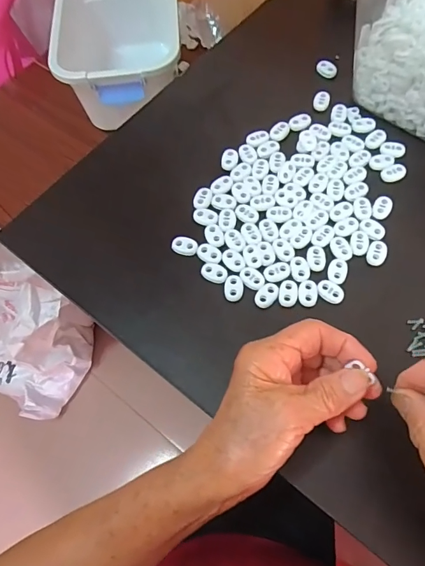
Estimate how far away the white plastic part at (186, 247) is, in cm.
34.9
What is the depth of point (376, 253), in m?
0.337
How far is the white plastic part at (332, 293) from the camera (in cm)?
32.9
